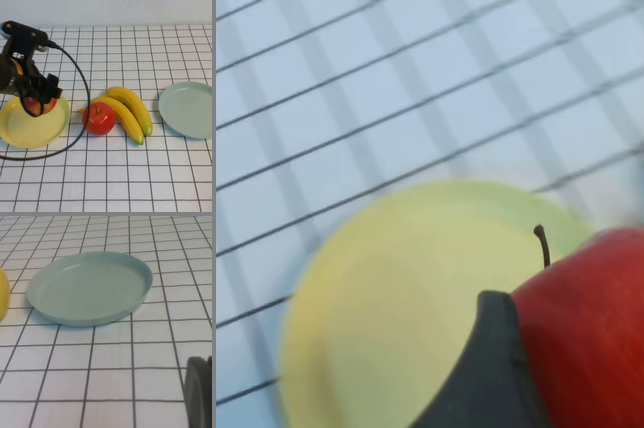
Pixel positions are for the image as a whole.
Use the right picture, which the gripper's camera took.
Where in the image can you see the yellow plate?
(393, 294)

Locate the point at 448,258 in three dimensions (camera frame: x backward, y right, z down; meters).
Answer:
(-0.294, 0.010, 0.025)

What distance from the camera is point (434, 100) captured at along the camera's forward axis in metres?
0.33

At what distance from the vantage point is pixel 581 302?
0.329 feet

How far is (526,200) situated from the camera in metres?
0.29

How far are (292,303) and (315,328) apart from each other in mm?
19

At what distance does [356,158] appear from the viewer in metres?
0.33

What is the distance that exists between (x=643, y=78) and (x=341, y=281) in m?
0.21

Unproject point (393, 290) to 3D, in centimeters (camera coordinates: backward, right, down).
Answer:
(-29.3, -2.0, 4.2)

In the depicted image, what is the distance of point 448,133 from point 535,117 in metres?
0.05

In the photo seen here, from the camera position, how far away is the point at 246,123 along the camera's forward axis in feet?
1.16

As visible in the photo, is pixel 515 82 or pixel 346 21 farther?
pixel 346 21

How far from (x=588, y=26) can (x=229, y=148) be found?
9.28 inches

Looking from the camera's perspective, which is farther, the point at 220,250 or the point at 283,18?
the point at 283,18

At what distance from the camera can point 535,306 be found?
105 mm

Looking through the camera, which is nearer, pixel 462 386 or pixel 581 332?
pixel 462 386

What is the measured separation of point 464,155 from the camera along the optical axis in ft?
1.04

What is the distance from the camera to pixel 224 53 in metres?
0.38
